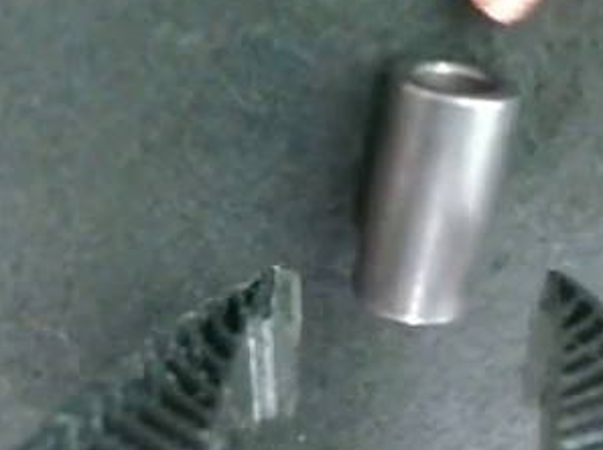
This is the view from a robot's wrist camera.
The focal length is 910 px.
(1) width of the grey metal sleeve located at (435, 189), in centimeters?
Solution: 1.8 centimeters
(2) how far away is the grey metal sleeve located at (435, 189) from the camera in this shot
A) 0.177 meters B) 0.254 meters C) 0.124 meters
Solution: C
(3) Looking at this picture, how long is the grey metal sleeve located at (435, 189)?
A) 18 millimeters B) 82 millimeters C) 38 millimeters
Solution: C
